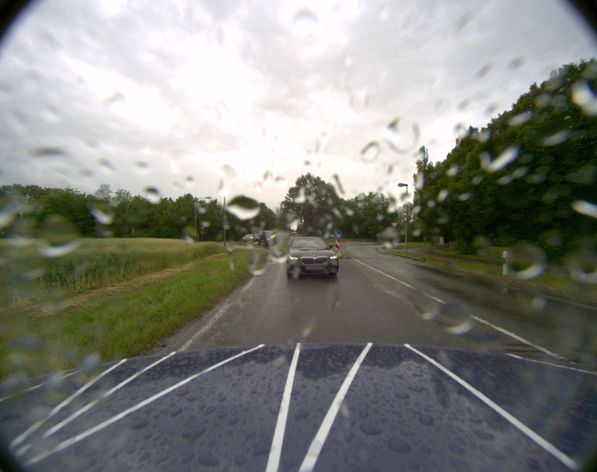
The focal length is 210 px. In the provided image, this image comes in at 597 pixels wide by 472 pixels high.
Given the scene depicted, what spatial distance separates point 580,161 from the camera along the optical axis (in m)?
11.1

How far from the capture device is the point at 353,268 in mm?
10450

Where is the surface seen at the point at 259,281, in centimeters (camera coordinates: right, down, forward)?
(-146, 156, 756)

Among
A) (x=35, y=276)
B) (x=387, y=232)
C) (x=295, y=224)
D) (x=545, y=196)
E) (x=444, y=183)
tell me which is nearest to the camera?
(x=35, y=276)

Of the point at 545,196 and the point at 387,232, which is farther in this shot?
the point at 387,232

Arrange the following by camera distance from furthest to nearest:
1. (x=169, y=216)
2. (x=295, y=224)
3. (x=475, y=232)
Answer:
(x=169, y=216), (x=295, y=224), (x=475, y=232)

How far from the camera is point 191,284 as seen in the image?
635cm

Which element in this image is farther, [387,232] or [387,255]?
[387,232]

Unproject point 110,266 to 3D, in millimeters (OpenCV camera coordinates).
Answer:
(-7308, 1093, 8088)

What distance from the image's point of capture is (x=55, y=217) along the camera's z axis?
164ft

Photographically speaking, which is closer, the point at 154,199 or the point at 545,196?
the point at 545,196

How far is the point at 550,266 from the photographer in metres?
11.3

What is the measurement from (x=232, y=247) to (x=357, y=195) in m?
51.5

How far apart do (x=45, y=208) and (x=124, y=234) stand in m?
17.7

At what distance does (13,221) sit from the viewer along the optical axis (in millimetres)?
56253

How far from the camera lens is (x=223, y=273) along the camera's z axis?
8324 mm

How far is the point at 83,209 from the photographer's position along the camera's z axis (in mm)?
53250

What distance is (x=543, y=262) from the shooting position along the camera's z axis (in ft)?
39.4

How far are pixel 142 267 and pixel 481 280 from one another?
13.8 metres

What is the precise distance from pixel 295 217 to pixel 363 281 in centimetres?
3153

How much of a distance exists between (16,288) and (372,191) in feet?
226

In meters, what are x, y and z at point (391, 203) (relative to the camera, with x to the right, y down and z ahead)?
(25.86, -9.88, 59.18)

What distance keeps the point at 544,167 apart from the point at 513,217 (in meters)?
6.29
